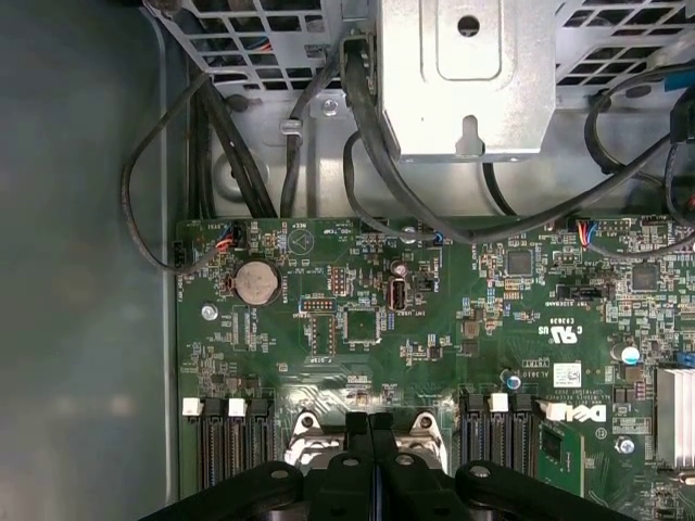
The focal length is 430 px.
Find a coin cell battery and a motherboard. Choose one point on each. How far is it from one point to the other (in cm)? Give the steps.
Coin cell battery: at (257, 281), depth ~ 19.8 cm
Motherboard: at (358, 326), depth ~ 20.3 cm
Offset in the image plane ~ 5.1 cm
Depth offset = 20.3 - 19.8 = 0.5 cm
Total distance = sqrt(offset in the image plane**2 + depth offset**2) = sqrt(5.1**2 + 0.5**2) = 5.1 cm
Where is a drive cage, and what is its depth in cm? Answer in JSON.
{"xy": [467, 76], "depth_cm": 11.9}
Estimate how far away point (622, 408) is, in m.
0.20
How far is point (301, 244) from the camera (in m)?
0.20
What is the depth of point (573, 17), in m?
0.15
